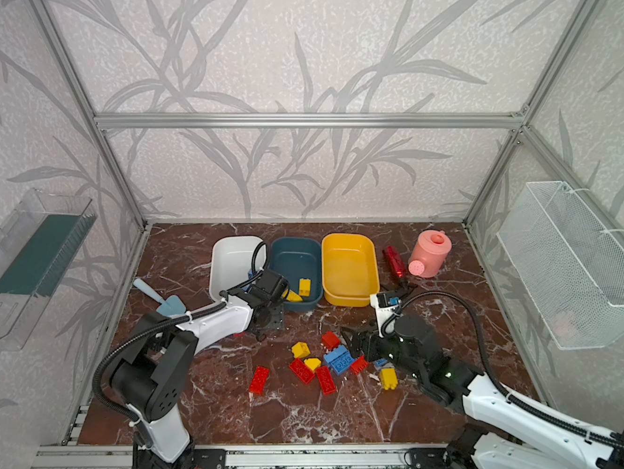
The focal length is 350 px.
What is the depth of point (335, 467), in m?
0.764
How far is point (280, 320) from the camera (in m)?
0.852
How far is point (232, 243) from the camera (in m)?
1.096
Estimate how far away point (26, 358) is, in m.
0.749
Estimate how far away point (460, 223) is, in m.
1.240
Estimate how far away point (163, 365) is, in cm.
47.6
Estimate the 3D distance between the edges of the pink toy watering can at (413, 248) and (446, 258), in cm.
10.6
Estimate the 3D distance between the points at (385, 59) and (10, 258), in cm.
95.9
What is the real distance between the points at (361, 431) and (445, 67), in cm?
91.3
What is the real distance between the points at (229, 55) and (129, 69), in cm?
25.9
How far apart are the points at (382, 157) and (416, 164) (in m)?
0.118
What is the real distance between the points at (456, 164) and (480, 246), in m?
0.313
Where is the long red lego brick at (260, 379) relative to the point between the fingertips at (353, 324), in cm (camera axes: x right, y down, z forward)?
-22.3, 14.6, 4.7
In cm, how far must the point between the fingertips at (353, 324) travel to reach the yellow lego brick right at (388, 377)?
16.6
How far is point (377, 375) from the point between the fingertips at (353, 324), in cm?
17.5
